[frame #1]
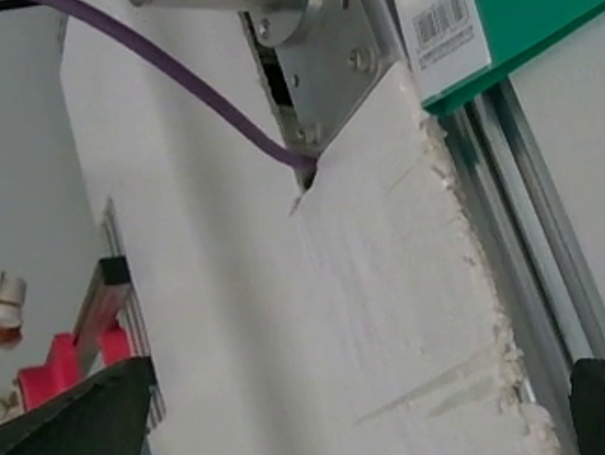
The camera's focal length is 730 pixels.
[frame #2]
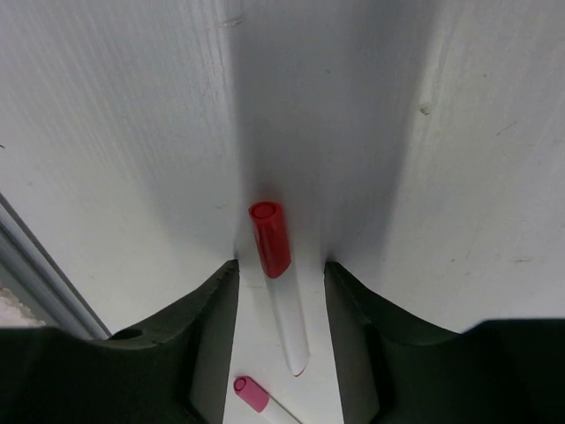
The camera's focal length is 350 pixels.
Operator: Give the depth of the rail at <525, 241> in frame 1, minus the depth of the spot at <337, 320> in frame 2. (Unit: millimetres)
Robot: 147mm.
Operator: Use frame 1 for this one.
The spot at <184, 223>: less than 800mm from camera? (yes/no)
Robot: Yes.
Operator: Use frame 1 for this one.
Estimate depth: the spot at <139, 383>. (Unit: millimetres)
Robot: 148mm.
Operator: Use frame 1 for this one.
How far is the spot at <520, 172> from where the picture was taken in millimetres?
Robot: 252mm.
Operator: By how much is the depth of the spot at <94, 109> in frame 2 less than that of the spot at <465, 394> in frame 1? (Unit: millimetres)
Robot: 176mm.
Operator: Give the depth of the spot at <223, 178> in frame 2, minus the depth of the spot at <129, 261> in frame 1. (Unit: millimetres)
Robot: -635mm.
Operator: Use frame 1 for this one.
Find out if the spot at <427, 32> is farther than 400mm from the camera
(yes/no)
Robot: No.
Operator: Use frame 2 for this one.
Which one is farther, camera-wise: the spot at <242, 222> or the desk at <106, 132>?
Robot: The spot at <242, 222>.
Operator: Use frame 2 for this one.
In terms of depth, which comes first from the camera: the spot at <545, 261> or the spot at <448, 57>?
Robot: The spot at <448, 57>.
